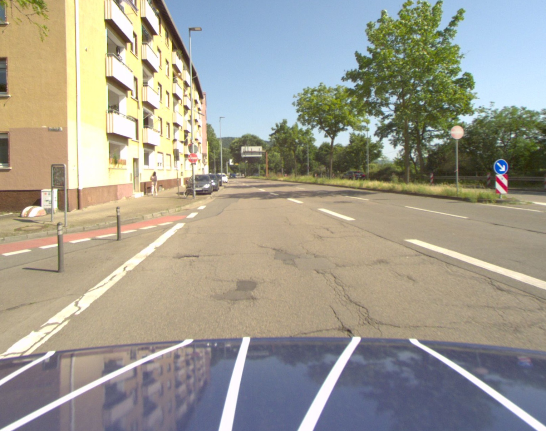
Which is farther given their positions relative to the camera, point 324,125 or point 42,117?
point 324,125

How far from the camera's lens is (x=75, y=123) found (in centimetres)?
1197

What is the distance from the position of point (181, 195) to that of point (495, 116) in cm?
2915

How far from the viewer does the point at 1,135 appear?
36.7 ft

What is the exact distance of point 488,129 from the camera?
33.0 metres

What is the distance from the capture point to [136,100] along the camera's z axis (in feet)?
63.1

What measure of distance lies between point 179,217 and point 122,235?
357 centimetres

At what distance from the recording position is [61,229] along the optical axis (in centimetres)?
950

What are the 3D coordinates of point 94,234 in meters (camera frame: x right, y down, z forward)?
(-5.46, 0.57, 9.61)

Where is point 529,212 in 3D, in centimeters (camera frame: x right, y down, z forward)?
(826, -19, 1139)

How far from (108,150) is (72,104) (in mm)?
3632

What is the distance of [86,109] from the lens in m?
12.7

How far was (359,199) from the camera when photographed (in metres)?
17.1

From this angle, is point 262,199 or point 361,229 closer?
point 361,229

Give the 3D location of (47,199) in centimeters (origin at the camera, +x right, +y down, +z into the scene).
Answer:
(-838, -58, 1137)

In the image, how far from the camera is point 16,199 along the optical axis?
1160cm

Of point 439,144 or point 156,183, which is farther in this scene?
point 439,144

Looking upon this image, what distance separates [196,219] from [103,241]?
157 inches

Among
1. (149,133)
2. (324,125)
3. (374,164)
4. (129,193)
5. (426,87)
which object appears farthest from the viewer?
(374,164)

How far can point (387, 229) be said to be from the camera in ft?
29.7

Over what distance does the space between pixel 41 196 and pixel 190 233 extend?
6.60 meters

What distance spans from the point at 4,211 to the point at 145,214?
5.20m

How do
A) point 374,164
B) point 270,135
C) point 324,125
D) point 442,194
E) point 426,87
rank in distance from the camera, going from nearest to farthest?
1. point 442,194
2. point 426,87
3. point 324,125
4. point 270,135
5. point 374,164
